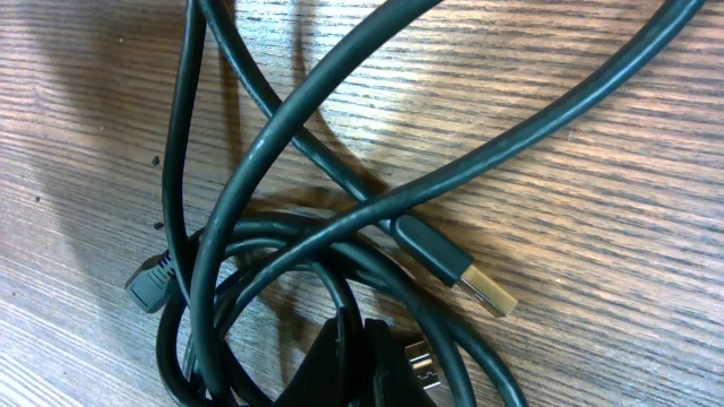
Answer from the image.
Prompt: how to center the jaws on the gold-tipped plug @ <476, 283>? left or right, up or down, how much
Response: right by 1.1in, then up by 0.7in

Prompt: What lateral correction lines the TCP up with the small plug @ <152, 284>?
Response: left by 2.7in

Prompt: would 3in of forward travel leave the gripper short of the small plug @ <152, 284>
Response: no

